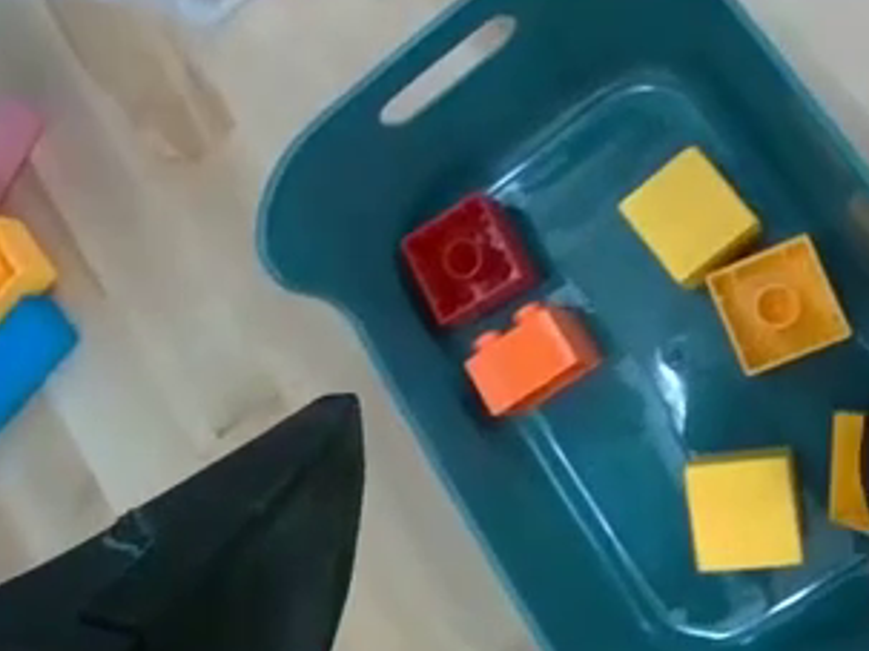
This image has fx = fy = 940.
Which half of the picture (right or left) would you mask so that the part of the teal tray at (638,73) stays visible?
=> Left
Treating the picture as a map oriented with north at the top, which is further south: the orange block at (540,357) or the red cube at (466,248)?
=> The orange block
